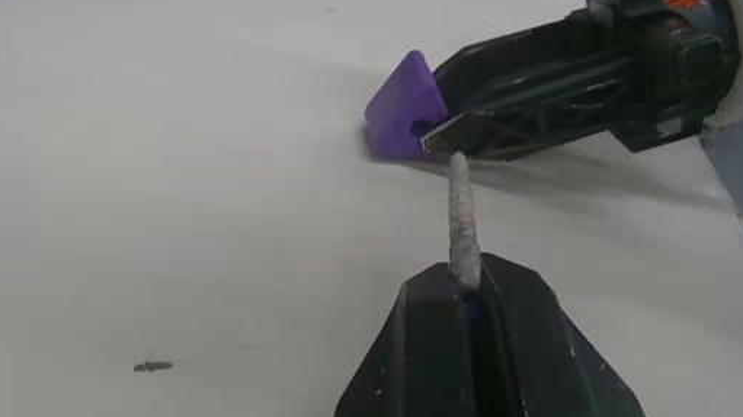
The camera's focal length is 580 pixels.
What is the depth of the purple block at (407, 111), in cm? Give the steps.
True size ≈ 3.4 cm
Opposite edges: (384, 158), (429, 67)
Apparent size = √((429 - 384)² + (158 - 67)²) = 102 px
Distance = focal length · true size / apparent size = 580 · 3.4 / 102 = 19.3 cm
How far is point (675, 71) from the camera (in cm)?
17.2
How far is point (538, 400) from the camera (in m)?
0.062
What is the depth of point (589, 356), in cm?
6.9
